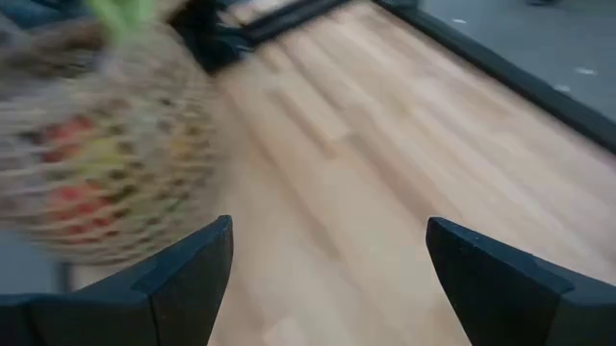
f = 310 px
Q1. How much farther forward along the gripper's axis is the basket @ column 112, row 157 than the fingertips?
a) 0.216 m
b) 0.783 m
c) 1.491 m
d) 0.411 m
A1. a)

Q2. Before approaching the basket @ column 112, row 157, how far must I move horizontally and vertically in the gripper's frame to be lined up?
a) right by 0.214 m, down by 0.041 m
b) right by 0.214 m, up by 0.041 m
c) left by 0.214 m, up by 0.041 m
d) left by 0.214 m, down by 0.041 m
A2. d)

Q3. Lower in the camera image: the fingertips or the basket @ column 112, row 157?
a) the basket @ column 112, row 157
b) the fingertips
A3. b)

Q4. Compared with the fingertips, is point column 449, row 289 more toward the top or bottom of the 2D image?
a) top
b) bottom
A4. b)

